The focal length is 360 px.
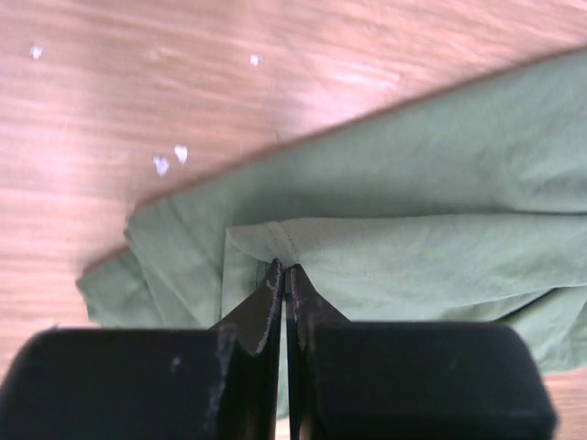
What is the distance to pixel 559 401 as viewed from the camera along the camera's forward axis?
333 mm

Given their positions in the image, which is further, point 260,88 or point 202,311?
point 202,311

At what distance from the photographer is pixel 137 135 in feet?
0.498

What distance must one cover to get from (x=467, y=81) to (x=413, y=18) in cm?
4.3

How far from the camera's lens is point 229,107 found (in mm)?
156

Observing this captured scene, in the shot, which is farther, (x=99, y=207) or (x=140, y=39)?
(x=99, y=207)

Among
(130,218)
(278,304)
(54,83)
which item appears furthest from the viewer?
(130,218)

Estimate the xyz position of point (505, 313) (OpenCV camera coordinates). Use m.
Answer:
(0.140, 0.060, 0.235)

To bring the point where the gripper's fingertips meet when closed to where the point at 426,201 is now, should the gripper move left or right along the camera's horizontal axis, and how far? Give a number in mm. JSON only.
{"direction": "right", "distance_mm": 73}

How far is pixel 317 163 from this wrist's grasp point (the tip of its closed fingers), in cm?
5.3

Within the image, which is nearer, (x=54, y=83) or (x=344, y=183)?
(x=54, y=83)

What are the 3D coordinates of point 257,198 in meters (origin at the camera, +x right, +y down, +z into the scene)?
(-0.017, -0.011, 0.169)

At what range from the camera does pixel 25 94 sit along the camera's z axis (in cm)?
13.6

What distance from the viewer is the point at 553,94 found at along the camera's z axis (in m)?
0.178

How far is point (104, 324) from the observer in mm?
175

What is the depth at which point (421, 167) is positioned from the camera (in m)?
0.181

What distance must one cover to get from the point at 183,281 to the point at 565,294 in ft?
0.800

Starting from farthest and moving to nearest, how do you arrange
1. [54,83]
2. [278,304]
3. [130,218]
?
[130,218] > [54,83] > [278,304]

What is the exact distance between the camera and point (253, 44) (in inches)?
5.78

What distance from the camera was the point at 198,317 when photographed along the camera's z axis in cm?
17.7

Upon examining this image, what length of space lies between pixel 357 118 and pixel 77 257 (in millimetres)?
148

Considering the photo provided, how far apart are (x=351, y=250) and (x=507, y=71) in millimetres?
119

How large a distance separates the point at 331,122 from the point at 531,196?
119 millimetres

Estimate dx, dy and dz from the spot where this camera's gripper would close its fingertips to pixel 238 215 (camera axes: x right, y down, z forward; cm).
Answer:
(-2.3, -2.1, 2.0)

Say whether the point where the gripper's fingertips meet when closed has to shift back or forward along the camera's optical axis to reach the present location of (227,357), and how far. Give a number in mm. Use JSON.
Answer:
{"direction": "back", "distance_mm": 116}

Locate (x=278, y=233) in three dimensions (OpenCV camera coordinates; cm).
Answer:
(-0.7, 0.5, 15.7)

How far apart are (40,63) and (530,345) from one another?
32.1 cm
